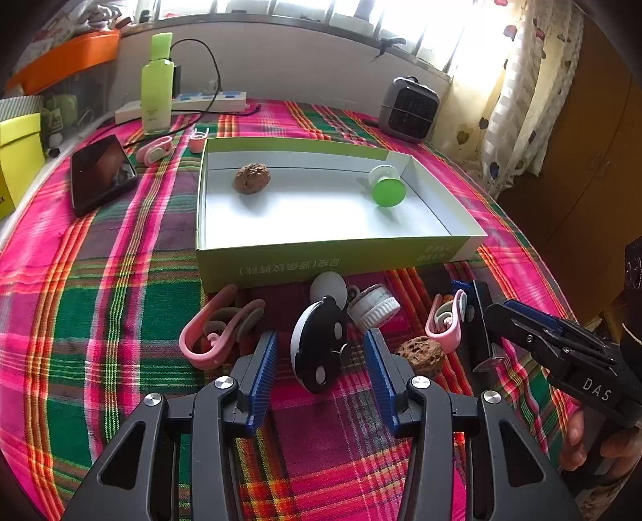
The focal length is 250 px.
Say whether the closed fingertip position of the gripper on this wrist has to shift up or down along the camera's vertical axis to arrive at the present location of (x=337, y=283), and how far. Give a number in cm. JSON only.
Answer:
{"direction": "up", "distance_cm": 2.9}

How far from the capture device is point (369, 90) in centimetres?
53.5

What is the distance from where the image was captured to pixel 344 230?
197 mm

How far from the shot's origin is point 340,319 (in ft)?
0.389

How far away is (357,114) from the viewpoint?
1.628 ft

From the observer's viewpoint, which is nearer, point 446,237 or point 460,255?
point 446,237

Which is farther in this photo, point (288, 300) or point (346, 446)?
point (288, 300)

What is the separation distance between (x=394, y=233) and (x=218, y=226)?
147 mm

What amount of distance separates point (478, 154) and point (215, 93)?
0.802 m

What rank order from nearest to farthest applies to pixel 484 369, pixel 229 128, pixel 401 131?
pixel 484 369 → pixel 229 128 → pixel 401 131

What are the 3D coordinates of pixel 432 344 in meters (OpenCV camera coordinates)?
(0.059, 0.038, 0.117)

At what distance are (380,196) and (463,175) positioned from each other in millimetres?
332

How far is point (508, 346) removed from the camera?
164 mm

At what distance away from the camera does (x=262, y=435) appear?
95 millimetres

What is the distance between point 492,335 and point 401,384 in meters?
0.109

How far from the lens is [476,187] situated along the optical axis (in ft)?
1.302

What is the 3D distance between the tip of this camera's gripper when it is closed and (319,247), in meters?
0.048

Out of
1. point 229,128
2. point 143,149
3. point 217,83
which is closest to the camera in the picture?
point 143,149

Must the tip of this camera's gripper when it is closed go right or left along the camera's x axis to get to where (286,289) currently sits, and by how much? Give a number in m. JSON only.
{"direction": "left", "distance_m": 0.021}

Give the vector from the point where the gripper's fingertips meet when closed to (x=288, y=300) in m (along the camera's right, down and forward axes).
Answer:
(-0.019, -0.018, 0.015)

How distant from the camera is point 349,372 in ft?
0.413

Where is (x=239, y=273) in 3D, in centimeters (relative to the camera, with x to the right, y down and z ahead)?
(-4.4, 0.1, 13.0)

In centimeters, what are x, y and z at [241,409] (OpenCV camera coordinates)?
(-2.6, 4.5, 6.9)

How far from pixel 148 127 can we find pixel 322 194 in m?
0.276

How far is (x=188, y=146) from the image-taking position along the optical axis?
0.235 m

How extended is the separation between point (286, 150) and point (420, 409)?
236 millimetres

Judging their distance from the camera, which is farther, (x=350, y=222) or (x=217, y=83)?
(x=217, y=83)
